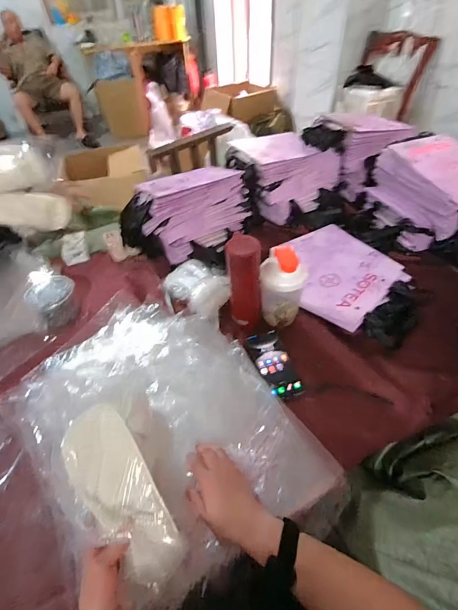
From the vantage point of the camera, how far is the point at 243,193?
3.039 feet

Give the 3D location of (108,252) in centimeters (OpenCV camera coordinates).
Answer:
(-39.4, -17.3, 102.7)

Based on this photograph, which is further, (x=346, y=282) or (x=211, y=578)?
(x=346, y=282)

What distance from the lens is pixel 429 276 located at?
961mm

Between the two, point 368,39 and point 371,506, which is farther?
point 368,39

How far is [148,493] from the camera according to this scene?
1.419ft

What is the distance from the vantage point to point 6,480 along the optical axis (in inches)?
20.29

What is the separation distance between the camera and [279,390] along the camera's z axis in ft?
2.015

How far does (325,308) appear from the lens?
27.83 inches

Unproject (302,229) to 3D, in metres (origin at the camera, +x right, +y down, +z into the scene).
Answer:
(0.241, -0.246, 1.030)

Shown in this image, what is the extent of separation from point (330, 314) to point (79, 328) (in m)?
0.596

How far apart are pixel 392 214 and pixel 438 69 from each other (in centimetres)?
172.4

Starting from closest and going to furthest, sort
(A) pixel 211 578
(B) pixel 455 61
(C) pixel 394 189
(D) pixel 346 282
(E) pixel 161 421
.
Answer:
(A) pixel 211 578
(E) pixel 161 421
(D) pixel 346 282
(C) pixel 394 189
(B) pixel 455 61

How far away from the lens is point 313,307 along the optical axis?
715 mm

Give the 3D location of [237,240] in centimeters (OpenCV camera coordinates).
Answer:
(1.6, -12.6, 61.2)

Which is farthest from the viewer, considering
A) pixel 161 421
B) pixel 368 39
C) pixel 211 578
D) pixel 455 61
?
pixel 368 39

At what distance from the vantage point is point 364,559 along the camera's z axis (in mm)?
932

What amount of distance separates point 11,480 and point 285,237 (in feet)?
3.063

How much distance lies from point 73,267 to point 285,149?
0.774m

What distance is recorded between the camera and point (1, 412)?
23.20 inches

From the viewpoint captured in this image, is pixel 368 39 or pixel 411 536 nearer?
pixel 411 536

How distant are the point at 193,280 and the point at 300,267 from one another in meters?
0.282

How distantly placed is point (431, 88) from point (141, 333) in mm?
2473
